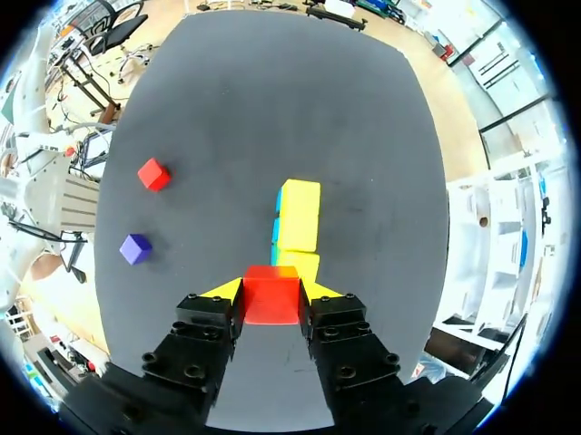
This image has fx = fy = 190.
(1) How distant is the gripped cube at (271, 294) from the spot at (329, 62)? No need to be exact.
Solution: About 0.41 m.
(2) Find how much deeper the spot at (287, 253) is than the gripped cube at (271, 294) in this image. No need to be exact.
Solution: About 0.06 m.
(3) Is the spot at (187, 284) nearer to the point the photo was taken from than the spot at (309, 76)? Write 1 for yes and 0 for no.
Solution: 1
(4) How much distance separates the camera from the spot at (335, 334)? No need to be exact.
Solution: About 0.06 m.
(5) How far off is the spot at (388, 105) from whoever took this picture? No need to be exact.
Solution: About 0.30 m.
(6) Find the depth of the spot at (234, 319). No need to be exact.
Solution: About 0.08 m.
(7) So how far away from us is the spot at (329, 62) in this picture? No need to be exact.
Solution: About 0.29 m.
